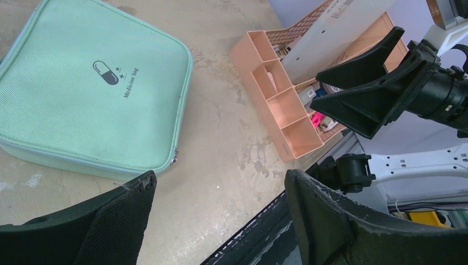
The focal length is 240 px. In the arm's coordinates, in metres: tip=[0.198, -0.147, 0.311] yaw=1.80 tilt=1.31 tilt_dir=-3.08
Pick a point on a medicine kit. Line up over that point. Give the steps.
Medicine kit: pixel (96, 70)
Spot straight below the gripper: (131, 215)
Offset right in the picture ≈ -0.097 m
Offset up in the picture ≈ 0.180 m
Picture right, in the arm's axes = (cos(yaw), sin(yaw)) = (cos(1.80), sin(1.80)) = (-0.227, 0.974)
Picture up, in the arm's axes = (-sin(yaw), cos(yaw)) = (-0.974, -0.227)
Move = offset right · picture right + offset up · picture up = -0.097 · (-0.227, 0.974) + 0.180 · (-0.974, -0.227) = (-0.153, -0.135) m
Target = tip + move = (0.198, -0.147) + (-0.153, -0.135) = (0.045, -0.282) m
Length of the move = √((-0.153)² + (-0.135)²) = 0.204 m
Lined up already (within 0.02 m)? 0.204 ≥ 0.02, so no
